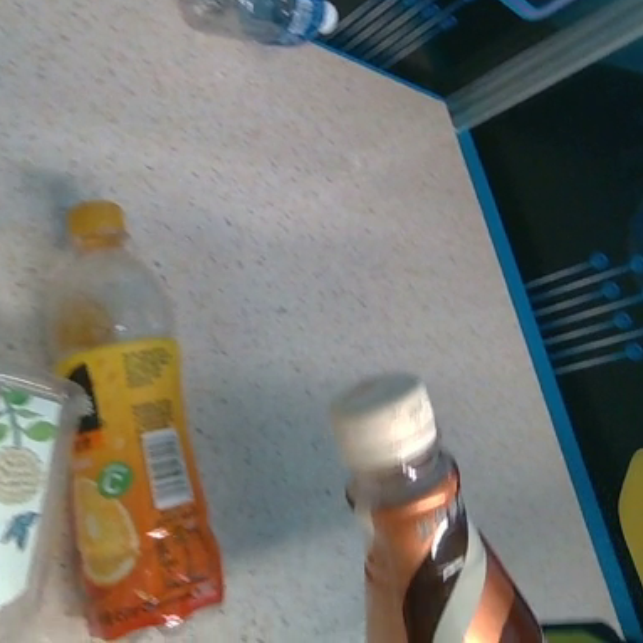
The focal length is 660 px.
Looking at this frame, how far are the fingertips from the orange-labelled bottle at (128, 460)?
~0.217 meters

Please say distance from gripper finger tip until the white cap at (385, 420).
~0.104 meters

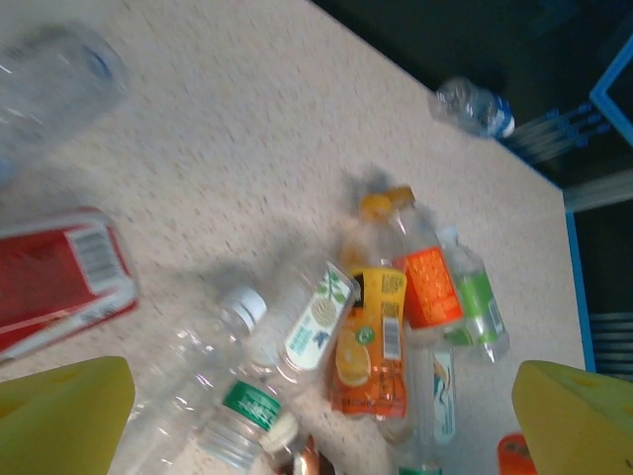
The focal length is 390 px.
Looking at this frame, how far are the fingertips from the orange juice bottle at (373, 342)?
~0.238 meters

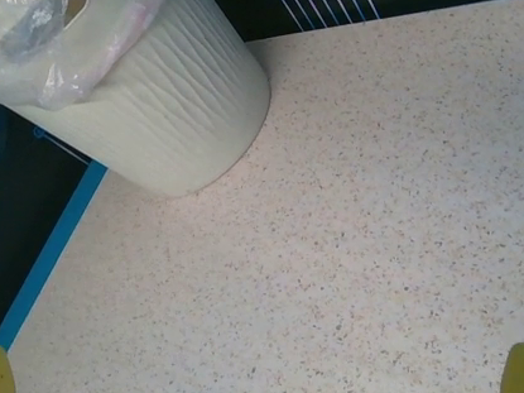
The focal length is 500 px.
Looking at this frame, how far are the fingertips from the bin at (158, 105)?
~0.420 meters

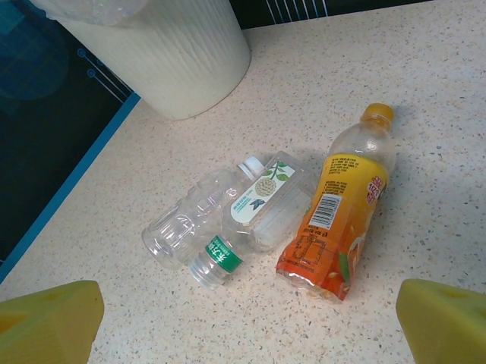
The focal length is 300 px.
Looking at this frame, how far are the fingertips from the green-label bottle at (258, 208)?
~0.200 meters

